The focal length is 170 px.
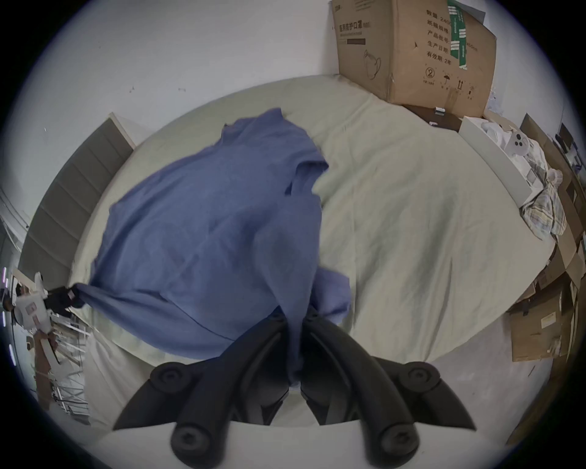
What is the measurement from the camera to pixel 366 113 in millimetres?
349

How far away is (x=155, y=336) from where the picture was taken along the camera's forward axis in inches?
6.11

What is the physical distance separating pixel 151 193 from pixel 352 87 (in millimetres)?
776

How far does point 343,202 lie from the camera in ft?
0.726

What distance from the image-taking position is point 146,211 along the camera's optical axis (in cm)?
28.7

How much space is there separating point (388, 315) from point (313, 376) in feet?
0.373

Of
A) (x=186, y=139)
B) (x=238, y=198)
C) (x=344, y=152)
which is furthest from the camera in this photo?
(x=186, y=139)

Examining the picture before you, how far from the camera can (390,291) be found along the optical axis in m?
0.157

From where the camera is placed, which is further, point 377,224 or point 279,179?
point 279,179

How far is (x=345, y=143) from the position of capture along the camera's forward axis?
28.8 centimetres

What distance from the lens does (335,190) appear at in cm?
23.4

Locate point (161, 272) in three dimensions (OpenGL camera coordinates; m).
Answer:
(-0.195, -0.056, -0.206)

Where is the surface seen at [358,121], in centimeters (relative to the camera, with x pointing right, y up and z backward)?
(15.2, 26.3, -32.9)

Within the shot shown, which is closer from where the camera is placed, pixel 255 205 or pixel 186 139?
pixel 255 205

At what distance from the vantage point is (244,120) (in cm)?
38.8

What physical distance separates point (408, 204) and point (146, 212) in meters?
0.479

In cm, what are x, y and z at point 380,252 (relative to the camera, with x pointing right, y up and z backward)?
(9.9, -2.0, -18.1)

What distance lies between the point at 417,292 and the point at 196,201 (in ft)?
1.123

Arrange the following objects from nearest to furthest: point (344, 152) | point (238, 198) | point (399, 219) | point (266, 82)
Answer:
1. point (399, 219)
2. point (238, 198)
3. point (344, 152)
4. point (266, 82)

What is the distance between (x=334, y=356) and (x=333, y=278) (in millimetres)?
116

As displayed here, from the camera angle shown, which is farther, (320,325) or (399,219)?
(399,219)

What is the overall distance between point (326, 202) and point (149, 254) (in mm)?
298

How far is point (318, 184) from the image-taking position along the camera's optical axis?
0.245 metres
